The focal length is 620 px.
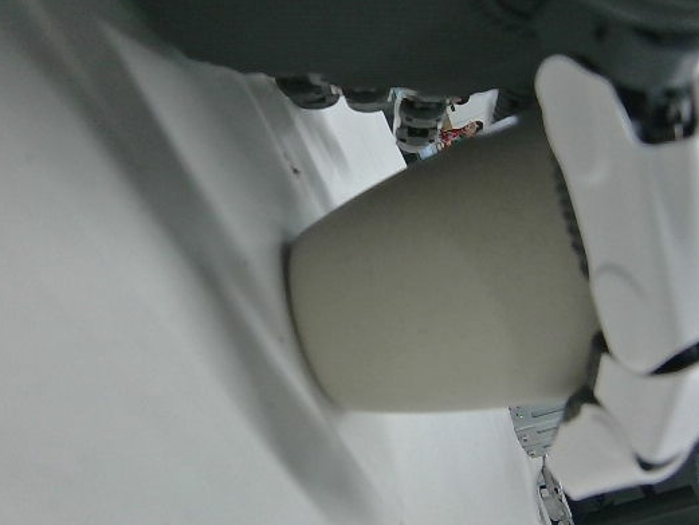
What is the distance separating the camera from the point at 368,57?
0.10 metres

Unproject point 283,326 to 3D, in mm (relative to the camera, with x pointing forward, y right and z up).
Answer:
(152, -16, -16)

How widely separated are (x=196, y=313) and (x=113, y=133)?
0.114ft

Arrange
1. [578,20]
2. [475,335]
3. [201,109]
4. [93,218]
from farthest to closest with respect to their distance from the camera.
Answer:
[201,109] → [475,335] → [93,218] → [578,20]

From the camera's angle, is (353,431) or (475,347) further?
(353,431)

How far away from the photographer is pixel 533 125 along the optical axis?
0.11 metres

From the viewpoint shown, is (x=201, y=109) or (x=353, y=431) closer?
(x=201, y=109)

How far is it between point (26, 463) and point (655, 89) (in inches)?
3.26

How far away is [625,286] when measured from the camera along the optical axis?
3.30 inches

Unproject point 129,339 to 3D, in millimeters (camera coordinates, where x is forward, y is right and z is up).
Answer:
(93, -33, -11)

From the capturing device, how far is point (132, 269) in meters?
0.10

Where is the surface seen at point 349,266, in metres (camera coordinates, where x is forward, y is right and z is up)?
(0.139, 0.000, -0.001)

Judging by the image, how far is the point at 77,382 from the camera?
8.0cm

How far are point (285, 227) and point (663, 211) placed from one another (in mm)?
117

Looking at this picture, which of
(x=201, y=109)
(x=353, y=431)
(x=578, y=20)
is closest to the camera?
(x=578, y=20)

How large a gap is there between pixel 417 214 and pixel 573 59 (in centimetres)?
5.0

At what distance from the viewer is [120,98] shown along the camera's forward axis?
11.1 cm

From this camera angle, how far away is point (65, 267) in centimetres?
8.4

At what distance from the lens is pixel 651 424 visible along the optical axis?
9.2 cm

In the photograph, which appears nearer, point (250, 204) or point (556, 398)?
point (556, 398)

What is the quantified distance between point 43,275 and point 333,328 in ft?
0.25

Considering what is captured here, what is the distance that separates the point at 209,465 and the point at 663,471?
0.240 ft

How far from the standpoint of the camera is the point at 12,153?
8.1 centimetres
